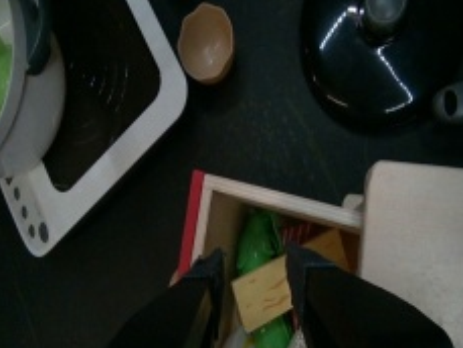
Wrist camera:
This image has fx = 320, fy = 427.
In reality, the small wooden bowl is 44 mm wide.
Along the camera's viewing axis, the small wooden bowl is 254 mm out.
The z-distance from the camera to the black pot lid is 219 mm.
